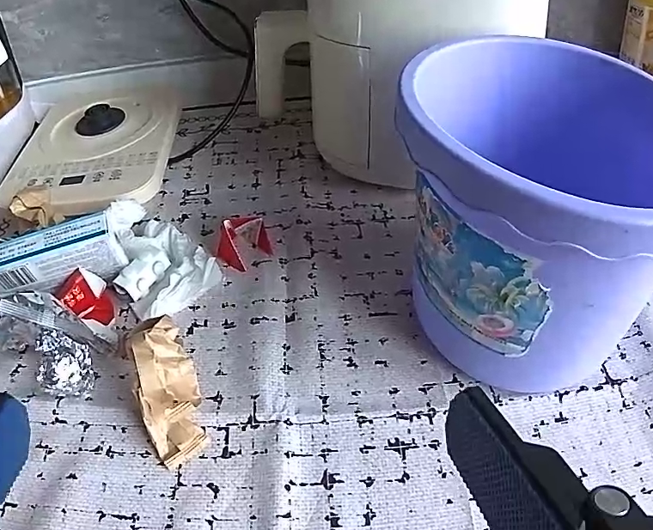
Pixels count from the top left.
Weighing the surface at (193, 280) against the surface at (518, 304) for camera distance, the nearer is the surface at (518, 304).
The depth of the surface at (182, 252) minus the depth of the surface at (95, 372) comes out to 0.06 m.
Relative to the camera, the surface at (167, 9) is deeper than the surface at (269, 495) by 0.26 m.
